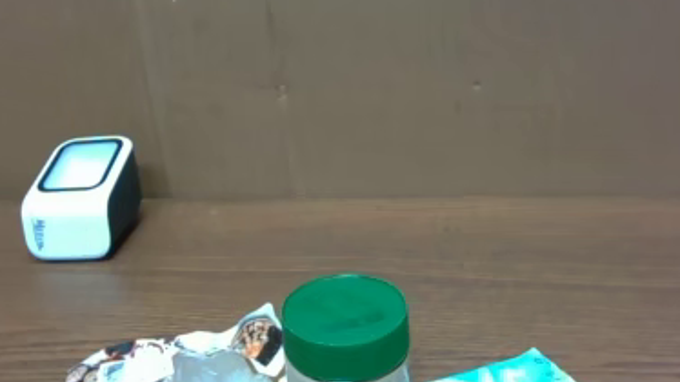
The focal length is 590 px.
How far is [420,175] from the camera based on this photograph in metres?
0.632

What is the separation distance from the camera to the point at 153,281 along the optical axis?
506 mm

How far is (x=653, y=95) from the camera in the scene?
1.850 feet

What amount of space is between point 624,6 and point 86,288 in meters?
0.531

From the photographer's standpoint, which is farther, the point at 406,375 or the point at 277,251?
the point at 277,251

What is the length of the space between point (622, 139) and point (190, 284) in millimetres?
424

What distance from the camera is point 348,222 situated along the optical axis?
591mm

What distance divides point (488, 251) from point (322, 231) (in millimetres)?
154

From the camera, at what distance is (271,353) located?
366mm

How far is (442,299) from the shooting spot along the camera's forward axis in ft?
1.491

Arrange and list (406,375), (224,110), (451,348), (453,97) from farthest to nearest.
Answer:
(224,110), (453,97), (451,348), (406,375)

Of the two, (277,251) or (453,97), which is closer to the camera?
(277,251)

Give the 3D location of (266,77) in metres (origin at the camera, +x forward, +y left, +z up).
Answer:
(0.617, 0.078, 0.118)

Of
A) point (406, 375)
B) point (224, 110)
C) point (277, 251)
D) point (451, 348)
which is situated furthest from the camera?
point (224, 110)

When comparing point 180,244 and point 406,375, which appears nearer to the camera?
point 406,375

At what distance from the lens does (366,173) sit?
2.105 feet

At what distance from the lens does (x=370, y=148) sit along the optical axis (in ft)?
2.065

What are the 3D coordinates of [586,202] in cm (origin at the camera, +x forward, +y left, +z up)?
(59.1, -23.5, -1.2)

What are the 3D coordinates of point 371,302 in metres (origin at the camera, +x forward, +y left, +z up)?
(0.303, -0.016, -0.058)

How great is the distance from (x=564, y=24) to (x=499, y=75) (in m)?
0.069

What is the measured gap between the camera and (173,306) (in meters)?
0.466

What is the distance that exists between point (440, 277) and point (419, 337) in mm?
83

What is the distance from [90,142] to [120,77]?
0.086 meters
